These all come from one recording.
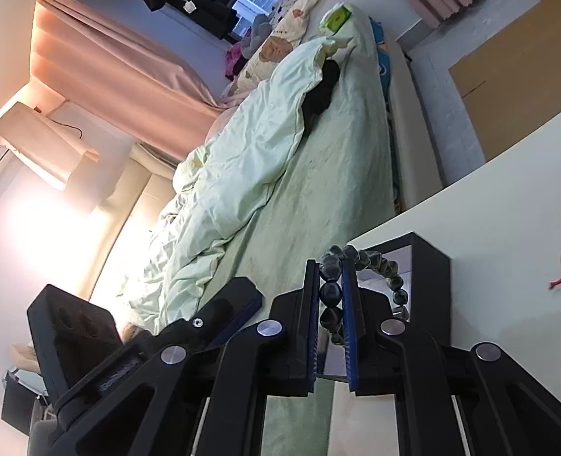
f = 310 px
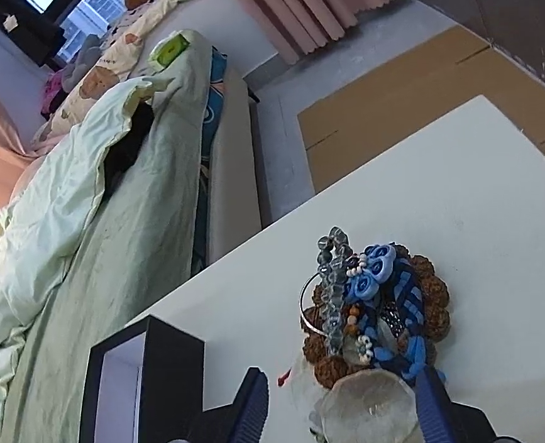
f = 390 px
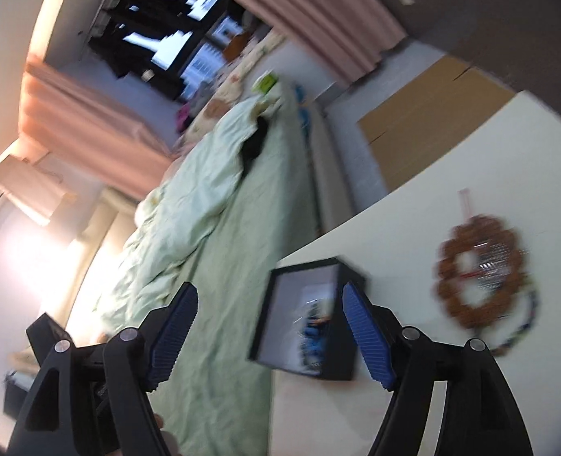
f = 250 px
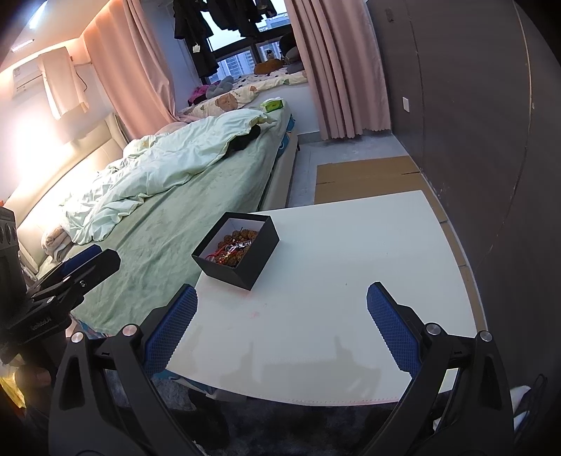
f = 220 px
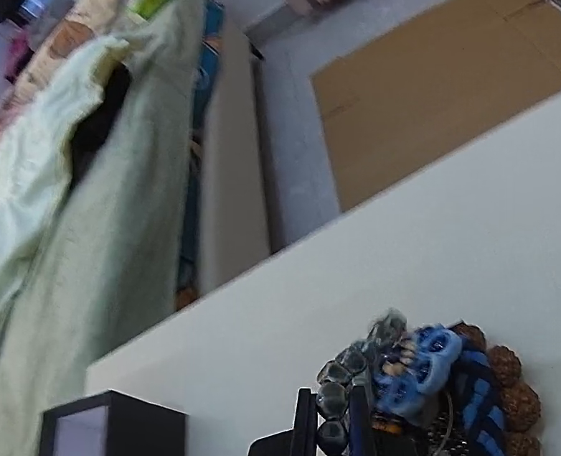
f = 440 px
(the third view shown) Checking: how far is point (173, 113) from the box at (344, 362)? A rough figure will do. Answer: About 289 cm
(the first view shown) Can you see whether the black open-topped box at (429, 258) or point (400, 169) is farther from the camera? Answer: Point (400, 169)
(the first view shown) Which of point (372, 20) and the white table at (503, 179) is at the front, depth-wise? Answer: The white table at (503, 179)
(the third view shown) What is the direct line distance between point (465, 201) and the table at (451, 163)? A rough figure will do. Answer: About 6 cm
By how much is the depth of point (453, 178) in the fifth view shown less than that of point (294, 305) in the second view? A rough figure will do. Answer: 6 cm
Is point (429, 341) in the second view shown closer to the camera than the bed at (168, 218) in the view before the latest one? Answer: Yes
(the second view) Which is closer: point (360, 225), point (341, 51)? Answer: Point (360, 225)
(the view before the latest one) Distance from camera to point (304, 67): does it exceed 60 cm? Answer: Yes
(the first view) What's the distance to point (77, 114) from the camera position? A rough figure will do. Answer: About 222 cm
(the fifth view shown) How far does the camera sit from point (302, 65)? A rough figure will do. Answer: About 140 cm
